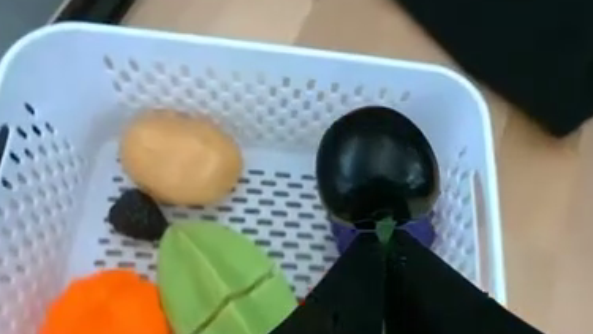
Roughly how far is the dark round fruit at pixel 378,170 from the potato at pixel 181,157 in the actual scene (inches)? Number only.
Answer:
5.9
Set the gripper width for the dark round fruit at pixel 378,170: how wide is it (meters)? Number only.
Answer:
0.026
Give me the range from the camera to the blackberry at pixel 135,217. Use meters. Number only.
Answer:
0.240
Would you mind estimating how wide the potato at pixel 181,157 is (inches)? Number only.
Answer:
2.2
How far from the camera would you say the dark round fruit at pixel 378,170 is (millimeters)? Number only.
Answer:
107
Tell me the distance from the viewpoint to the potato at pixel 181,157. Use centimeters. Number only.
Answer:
23.5
